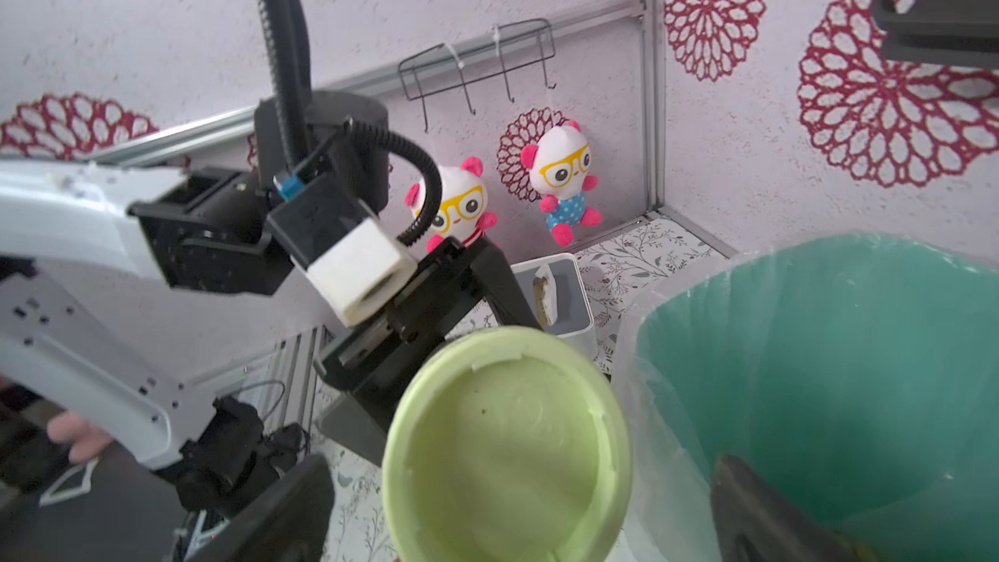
How far forward, along the gripper's axis, is the teal bin seen at (x=861, y=361) from the tips of the jaws (millimeters)?
Answer:
157 millimeters.
Should the jaws be shifted right to match up with the teal bin seen at (x=861, y=361)?
Answer:
yes
